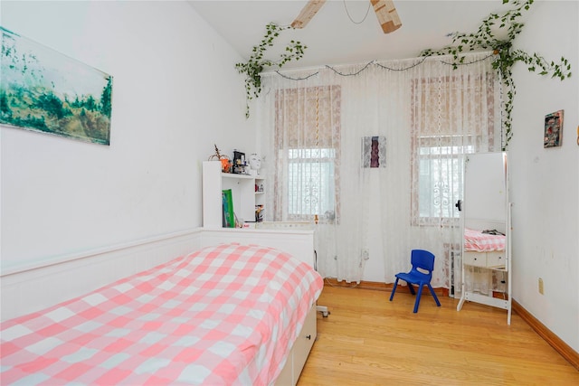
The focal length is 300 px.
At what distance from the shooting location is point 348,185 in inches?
141

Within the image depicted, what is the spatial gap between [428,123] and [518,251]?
1.59 metres

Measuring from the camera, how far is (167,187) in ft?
7.42

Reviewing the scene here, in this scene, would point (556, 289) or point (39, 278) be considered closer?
point (39, 278)

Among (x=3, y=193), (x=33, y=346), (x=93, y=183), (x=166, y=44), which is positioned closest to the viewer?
(x=33, y=346)

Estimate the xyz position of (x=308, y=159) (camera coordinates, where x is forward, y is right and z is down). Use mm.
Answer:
(3684, 238, -410)

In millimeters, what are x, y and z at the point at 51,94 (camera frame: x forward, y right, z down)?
(1428, -1131, -468)

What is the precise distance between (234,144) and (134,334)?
2429 mm

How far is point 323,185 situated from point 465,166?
5.00 ft

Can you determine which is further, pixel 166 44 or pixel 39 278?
pixel 166 44

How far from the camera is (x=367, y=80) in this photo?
140 inches

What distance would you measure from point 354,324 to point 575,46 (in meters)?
2.67

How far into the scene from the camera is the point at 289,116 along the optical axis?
3.75 metres

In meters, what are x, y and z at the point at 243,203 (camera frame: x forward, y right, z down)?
(3.44, -0.52, 0.12)

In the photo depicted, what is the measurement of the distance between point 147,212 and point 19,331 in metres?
1.00

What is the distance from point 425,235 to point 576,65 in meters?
1.96

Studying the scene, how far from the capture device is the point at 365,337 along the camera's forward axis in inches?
96.9

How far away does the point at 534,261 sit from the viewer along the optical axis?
2.66 metres

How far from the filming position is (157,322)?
1.26m

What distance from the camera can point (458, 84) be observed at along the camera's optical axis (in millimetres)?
3309

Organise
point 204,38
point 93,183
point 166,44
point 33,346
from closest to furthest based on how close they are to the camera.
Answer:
1. point 33,346
2. point 93,183
3. point 166,44
4. point 204,38

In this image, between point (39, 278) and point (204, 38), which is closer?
point (39, 278)

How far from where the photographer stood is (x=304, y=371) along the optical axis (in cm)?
199
